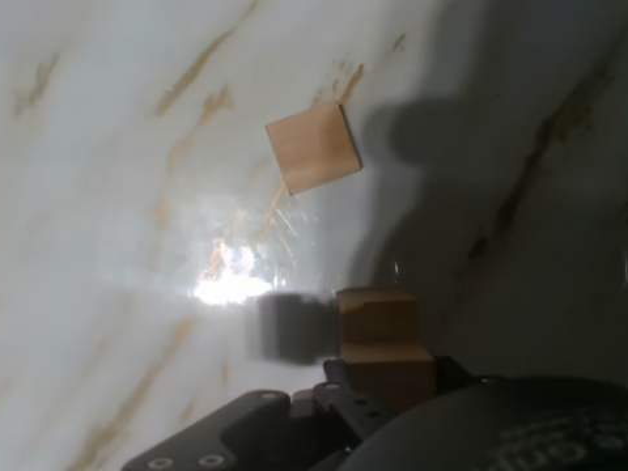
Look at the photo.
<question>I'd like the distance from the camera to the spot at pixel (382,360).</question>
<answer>Roughly 191mm</answer>
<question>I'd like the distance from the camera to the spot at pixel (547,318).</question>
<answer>Roughly 267mm</answer>
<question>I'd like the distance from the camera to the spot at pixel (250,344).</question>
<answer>Roughly 264mm</answer>
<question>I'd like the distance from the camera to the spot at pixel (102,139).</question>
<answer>Roughly 257mm</answer>
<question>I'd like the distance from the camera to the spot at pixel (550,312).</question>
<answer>Roughly 267mm</answer>
